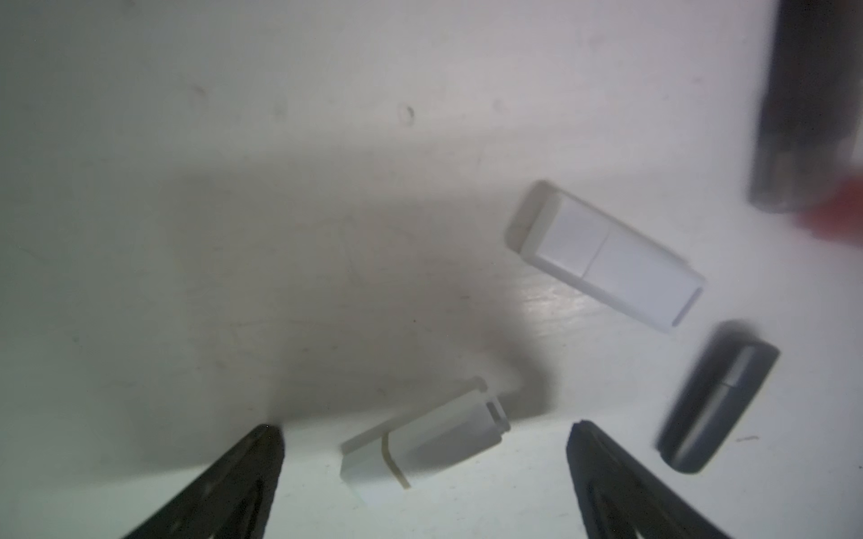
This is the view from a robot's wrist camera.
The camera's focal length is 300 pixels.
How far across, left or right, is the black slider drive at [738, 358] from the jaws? Close to 10.0 cm right.
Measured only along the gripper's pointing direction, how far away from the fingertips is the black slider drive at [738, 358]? Close to 1.2 cm.
